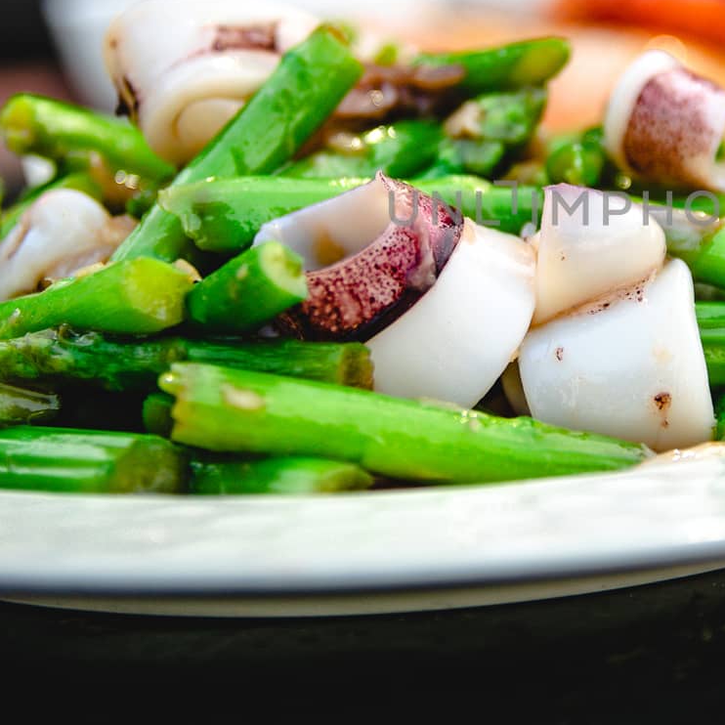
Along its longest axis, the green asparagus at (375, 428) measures 5.3 cm.
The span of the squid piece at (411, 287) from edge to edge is 2.2 cm.
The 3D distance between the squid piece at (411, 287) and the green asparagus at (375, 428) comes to 1.9 cm.
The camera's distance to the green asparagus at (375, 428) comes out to 23.9 cm.
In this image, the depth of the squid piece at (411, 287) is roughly 25.0 cm.
